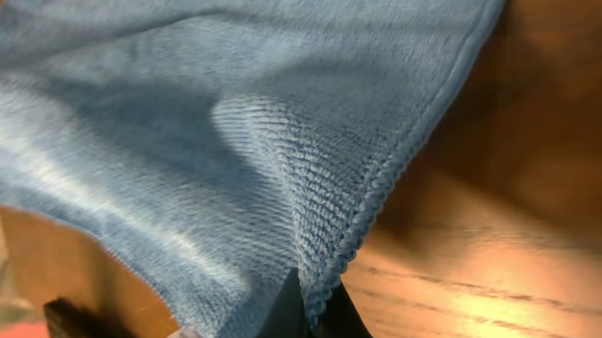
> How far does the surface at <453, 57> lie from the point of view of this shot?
10.7 centimeters.
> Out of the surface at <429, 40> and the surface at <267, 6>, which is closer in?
The surface at <429, 40>.
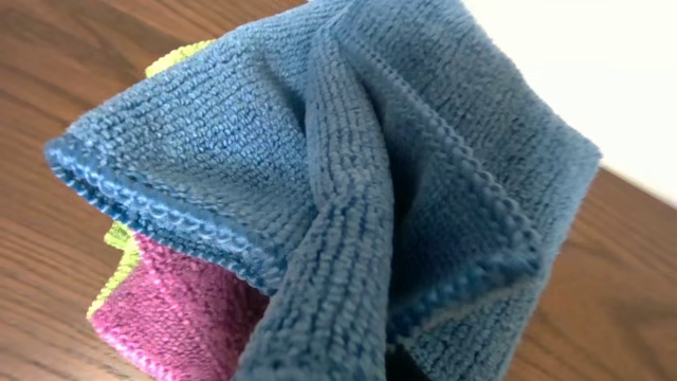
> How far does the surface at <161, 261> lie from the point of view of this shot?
8.8 centimeters.
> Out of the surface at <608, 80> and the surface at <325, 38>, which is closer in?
The surface at <325, 38>.
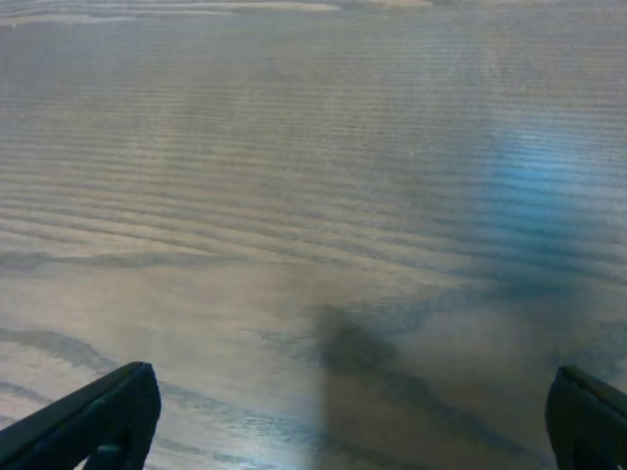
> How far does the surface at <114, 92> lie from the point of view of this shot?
30.0 centimeters.
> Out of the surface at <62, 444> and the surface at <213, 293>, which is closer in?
The surface at <62, 444>.
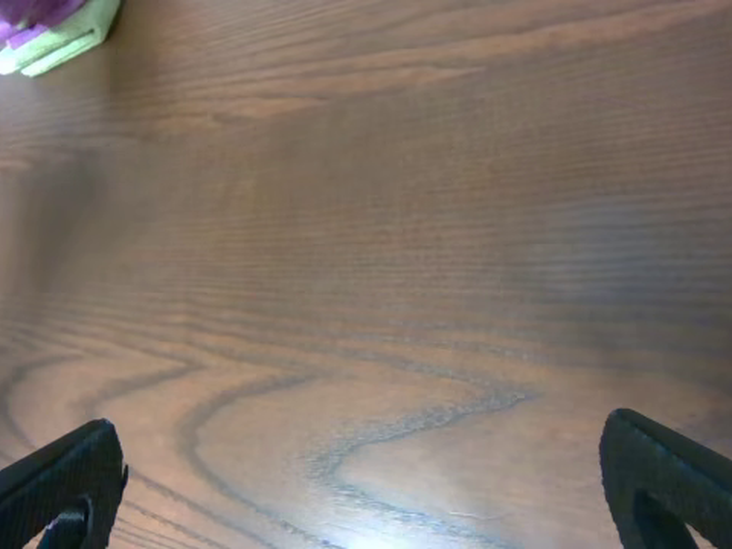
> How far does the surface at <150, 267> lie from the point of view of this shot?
35.1 centimeters.
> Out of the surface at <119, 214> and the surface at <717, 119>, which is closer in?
The surface at <717, 119>.
